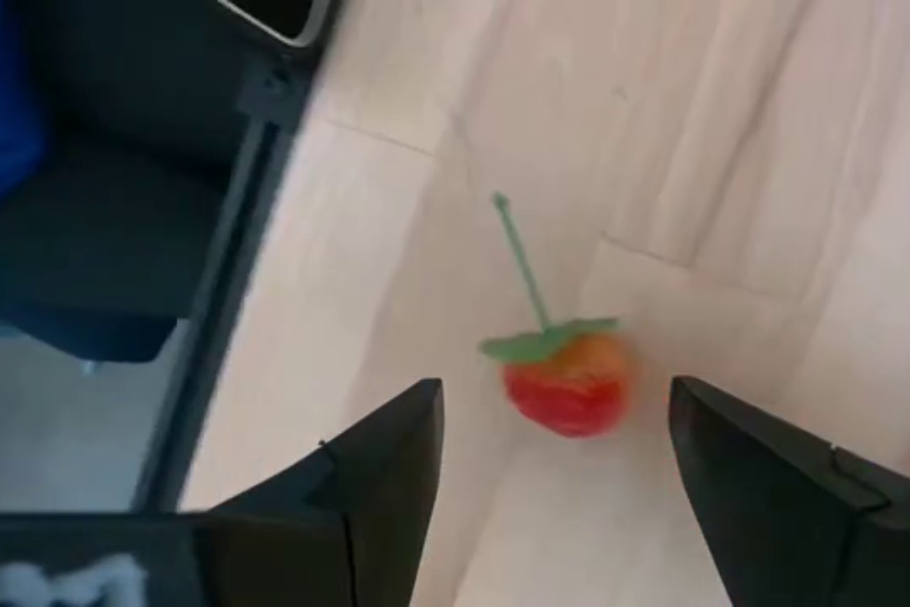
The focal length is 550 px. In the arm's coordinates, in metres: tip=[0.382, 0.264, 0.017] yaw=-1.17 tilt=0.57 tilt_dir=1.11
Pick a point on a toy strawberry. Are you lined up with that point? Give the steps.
Toy strawberry: at (565, 371)
Where the gripper would land: (557, 397)
Gap right in the picture ≈ 0.001 m
Gap up in the picture ≈ 0.005 m
Picture right, in the arm's axes = (cos(yaw), sin(yaw)) = (cos(-1.17), sin(-1.17)) = (0.390, -0.921)
Picture up, in the arm's axes = (-sin(yaw), cos(yaw)) = (0.921, 0.390)
Move = gap right × picture right + gap up × picture up = 0.001 × (0.390, -0.921) + 0.005 × (0.921, 0.390) = (0.005, 0.001) m
Goal = tip + move = (0.382, 0.264) + (0.005, 0.001) = (0.387, 0.265) m
Length of the move = √(0.005² + 0.001²) = 0.005 m
Lined up (within 0.02 m)? 0.005 < 0.02, so yes
